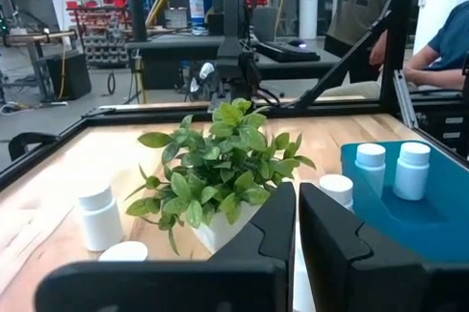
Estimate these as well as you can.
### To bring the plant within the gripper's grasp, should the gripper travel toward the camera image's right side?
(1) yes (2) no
2

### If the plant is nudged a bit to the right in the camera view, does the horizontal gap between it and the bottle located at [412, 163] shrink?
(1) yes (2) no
1

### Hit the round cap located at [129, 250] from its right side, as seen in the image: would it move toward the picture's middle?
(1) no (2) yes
1

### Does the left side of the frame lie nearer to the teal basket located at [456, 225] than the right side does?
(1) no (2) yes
1

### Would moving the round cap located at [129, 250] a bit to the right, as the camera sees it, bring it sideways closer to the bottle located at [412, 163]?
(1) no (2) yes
2

